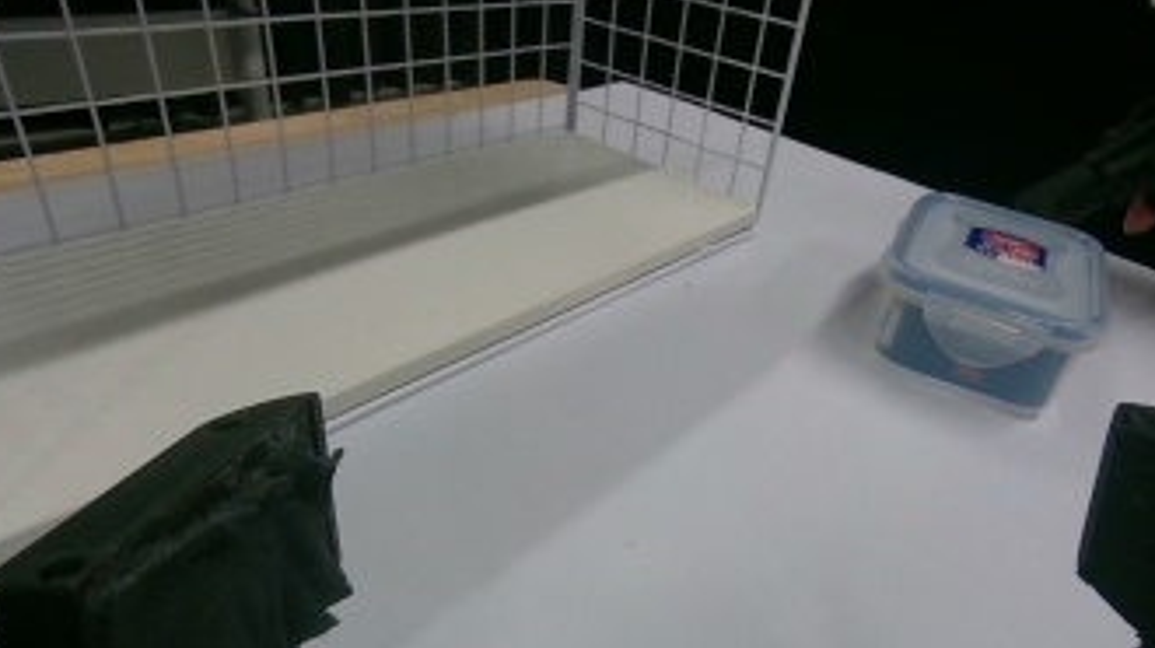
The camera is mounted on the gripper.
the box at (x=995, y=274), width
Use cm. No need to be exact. 9 centimetres
